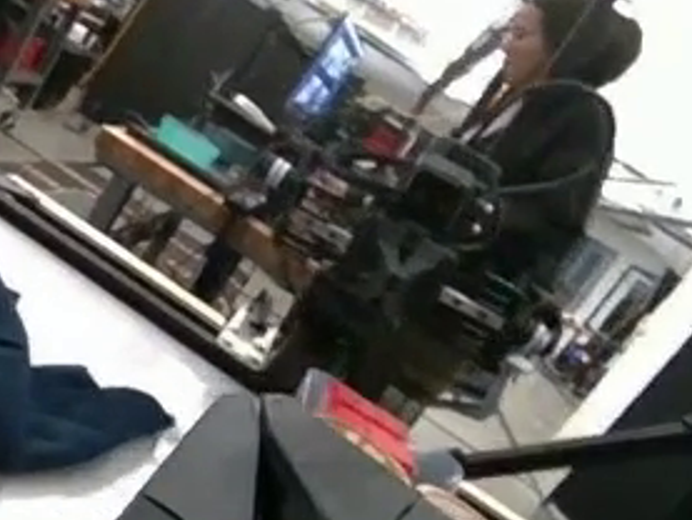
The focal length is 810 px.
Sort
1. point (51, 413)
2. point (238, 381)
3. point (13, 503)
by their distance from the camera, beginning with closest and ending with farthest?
point (13, 503) → point (51, 413) → point (238, 381)

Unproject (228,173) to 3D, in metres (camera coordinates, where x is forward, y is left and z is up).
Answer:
(2.015, 0.297, 0.215)

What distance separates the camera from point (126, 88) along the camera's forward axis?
15.968ft

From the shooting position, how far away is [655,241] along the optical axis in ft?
15.117

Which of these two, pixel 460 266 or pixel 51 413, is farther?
pixel 460 266

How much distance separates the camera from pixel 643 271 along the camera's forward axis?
461.5cm

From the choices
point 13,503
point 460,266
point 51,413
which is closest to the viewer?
point 13,503

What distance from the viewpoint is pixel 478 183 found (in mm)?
637

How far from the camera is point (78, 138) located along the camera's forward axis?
16.168ft

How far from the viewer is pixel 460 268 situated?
62.4cm

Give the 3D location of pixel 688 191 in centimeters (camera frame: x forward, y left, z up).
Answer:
(448.4, -168.3, 33.8)

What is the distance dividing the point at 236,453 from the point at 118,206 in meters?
1.766

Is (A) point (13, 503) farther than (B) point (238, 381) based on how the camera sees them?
No

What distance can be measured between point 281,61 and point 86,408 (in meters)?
2.999

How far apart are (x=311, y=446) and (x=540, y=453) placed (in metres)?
0.715

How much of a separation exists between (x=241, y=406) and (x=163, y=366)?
23.42 inches

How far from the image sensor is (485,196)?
64.0cm

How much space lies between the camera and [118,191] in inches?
69.82

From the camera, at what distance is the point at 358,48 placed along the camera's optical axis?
3.320 metres

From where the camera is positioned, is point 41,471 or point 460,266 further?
point 460,266

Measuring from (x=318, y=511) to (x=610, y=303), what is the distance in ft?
15.700

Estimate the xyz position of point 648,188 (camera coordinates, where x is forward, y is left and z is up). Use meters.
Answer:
(4.544, -1.516, 0.359)

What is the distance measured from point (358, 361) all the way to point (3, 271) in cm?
33.0
